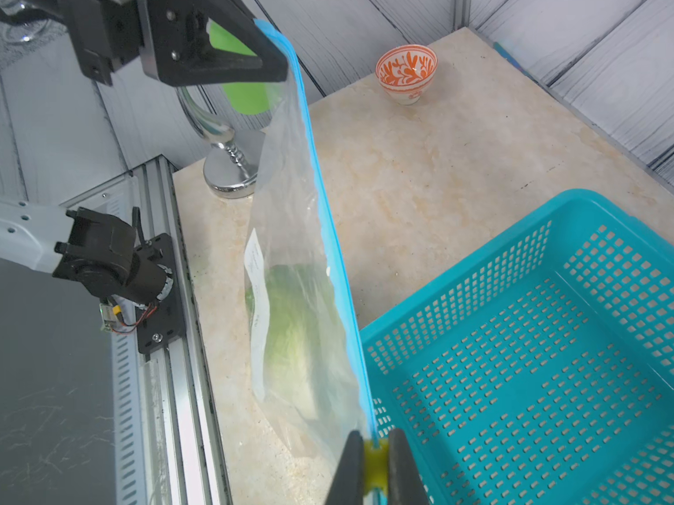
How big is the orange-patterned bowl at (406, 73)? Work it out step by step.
Physical size ≈ 10.6 cm
Edges: (388, 94), (423, 45)
Size in pixels = sqrt((423 - 388)^2 + (94 - 45)^2) = 60 px
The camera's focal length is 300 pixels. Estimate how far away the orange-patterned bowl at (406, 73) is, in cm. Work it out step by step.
Distance from the camera = focal length * physical size / size in pixels = 300 * 10.6 / 60 = 53.0 cm
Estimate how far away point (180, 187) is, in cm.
58.7
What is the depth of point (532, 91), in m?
0.54
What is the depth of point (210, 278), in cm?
48.7
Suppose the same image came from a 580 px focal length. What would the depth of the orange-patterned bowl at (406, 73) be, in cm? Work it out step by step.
Distance from the camera = focal length * physical size / size in pixels = 580 * 10.6 / 60 = 102.5 cm
